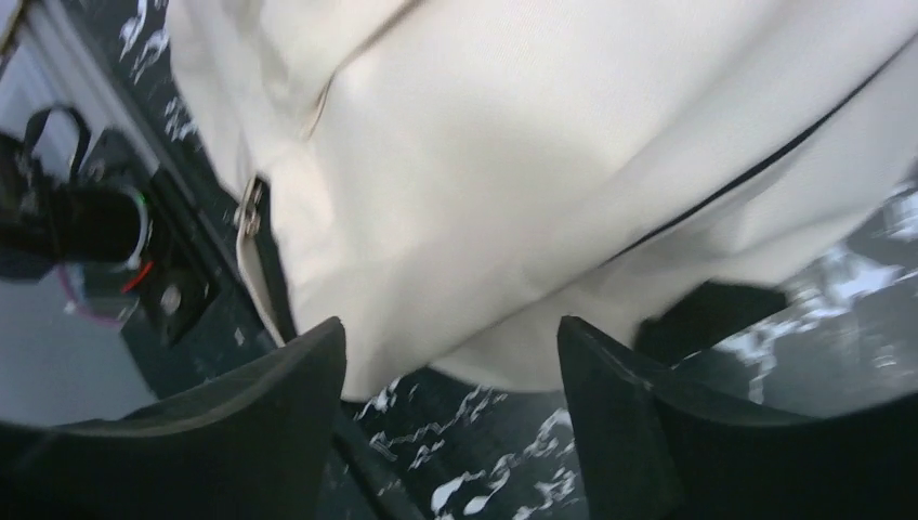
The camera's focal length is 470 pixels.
lateral gap from the fingertips to the bag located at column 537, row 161 ... 3.7 cm right
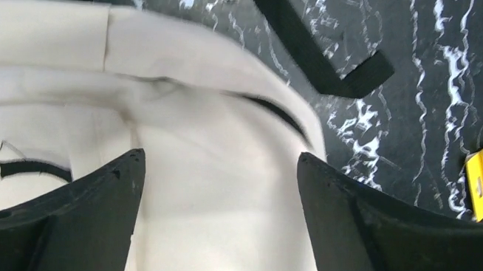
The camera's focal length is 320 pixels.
lateral gap from the fingertips to the bag located at column 63, row 83 ... 12.0 cm left
